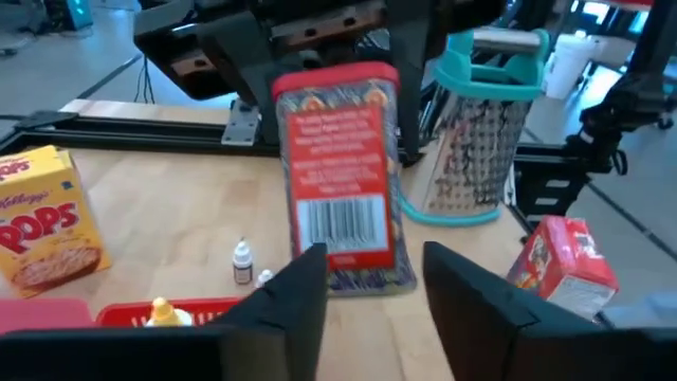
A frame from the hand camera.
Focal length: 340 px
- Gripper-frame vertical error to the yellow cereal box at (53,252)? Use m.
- The gripper's vertical error to the yellow cereal box at (53,252), expressed in its own frame, is 0.096 meters down.
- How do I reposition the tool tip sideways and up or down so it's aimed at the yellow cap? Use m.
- Approximately 0.113 meters to the left and 0.077 meters down.
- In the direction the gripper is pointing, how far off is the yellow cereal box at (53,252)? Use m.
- About 0.167 meters, forward only.
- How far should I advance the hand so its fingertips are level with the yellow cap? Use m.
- It's 0.063 meters.
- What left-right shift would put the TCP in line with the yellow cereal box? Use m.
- Roughly 0.266 meters to the left.
